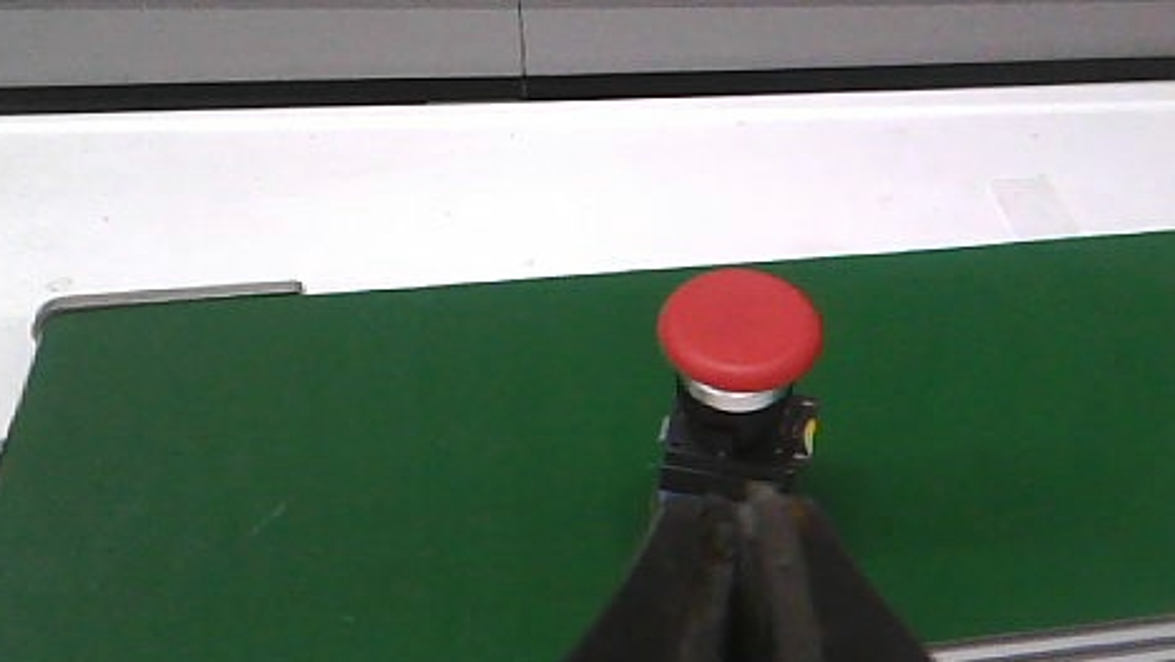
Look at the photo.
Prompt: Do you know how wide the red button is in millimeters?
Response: 39 mm

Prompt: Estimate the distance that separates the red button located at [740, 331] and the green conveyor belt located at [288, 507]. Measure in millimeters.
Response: 137 mm

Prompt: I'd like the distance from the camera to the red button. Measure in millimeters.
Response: 293 mm

